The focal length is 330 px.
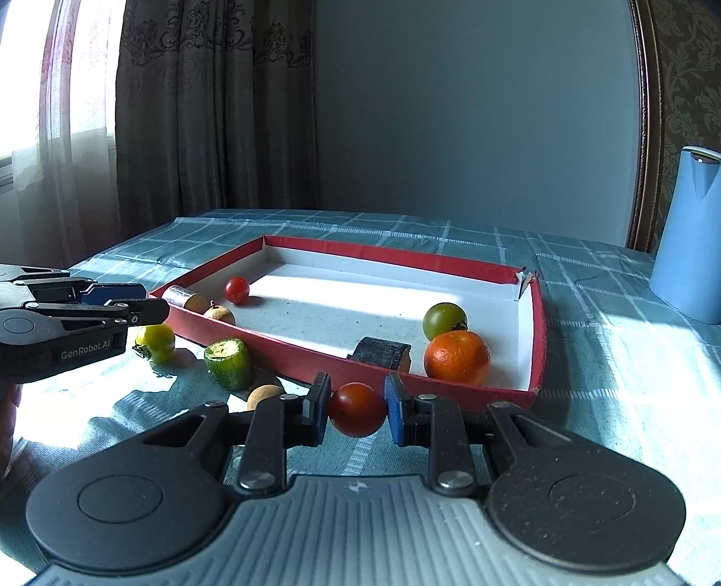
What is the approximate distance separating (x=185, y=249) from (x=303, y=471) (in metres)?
0.43

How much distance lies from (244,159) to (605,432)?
1.16 metres

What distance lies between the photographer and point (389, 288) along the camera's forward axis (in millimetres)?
343

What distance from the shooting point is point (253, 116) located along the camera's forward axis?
993 millimetres

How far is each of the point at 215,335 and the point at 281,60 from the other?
126.4 cm

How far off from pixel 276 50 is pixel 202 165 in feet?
1.90

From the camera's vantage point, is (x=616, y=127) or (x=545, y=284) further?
(x=616, y=127)

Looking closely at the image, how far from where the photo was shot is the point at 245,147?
39.77 inches

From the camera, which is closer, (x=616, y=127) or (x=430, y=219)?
(x=430, y=219)

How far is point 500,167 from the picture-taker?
0.97 metres

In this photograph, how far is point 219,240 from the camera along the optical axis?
20.41 inches

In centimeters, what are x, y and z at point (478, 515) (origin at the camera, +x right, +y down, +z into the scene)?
(2.1, 3.7, 4.6)

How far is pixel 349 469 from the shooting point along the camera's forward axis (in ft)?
0.52

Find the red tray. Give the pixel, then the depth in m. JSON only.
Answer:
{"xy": [539, 343], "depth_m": 0.208}

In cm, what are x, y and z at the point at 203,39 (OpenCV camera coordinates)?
(-45.7, -77.7, 70.5)

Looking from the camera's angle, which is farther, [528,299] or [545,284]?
[545,284]

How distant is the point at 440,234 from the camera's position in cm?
53.9

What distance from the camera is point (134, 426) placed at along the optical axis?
0.17m
